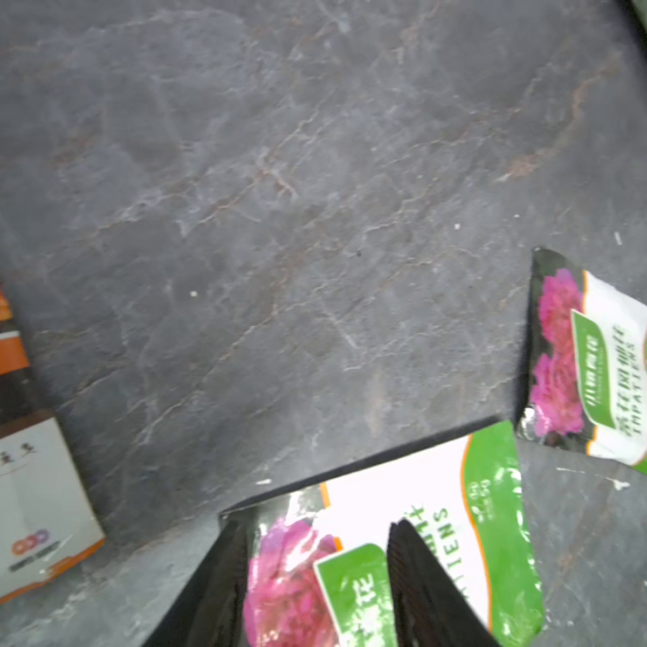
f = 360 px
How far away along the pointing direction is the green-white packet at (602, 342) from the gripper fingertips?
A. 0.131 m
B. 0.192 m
A
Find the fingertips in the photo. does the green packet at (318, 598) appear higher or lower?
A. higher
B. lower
B
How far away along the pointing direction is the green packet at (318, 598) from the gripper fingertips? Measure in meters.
0.018 m
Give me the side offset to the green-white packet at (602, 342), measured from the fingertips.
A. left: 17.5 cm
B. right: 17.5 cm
B
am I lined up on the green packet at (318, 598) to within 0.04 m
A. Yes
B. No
B
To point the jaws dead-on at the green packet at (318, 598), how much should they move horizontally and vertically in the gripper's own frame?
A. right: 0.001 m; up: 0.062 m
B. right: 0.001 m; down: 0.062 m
B
